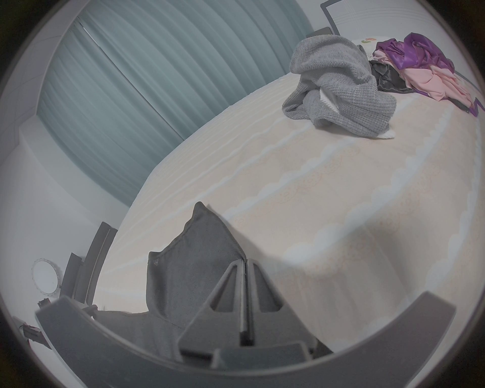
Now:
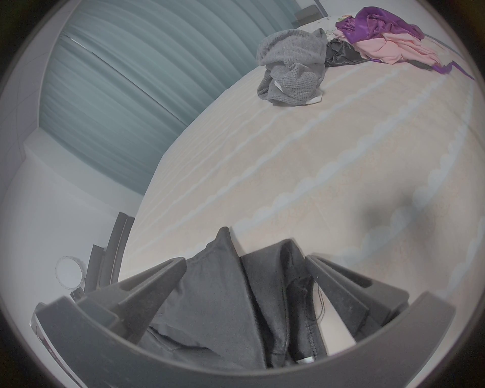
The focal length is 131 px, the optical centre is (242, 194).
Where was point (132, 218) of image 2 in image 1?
[114, 230]
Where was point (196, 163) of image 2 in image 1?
[189, 195]
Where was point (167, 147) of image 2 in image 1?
[160, 160]
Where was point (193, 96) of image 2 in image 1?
[194, 110]
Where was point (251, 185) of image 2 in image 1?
[314, 293]
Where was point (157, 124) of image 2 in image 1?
[153, 134]
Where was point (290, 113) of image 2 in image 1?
[357, 148]
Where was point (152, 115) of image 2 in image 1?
[149, 123]
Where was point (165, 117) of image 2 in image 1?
[162, 128]
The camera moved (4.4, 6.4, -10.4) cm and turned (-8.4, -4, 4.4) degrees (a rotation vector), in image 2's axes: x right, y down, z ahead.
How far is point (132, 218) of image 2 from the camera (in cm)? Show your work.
Same point in image 1: (114, 230)
Lens distortion: too large to triangulate
Depth ≈ 178.4 cm
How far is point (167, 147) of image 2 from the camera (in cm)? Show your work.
Same point in image 1: (160, 160)
Lens distortion: too large to triangulate
Depth ≈ 151.7 cm
